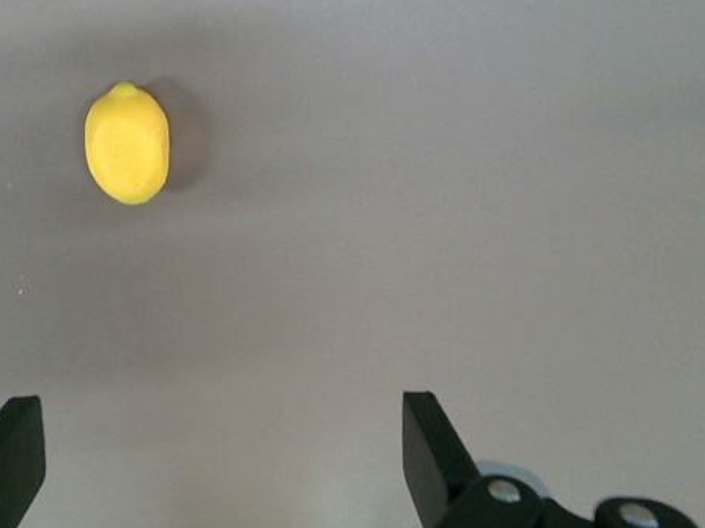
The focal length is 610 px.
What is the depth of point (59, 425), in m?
0.577
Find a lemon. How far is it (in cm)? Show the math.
Pixel: (125, 124)
Opposite edges: (127, 82), (127, 203)
Size in pixels = 203 - 82 = 121 px
True size ≈ 9.0 cm
Distance = focal length * true size / size in pixels = 610 * 9.0 / 121 = 45.4 cm
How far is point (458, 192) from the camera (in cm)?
50.4
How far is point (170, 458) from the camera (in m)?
0.589
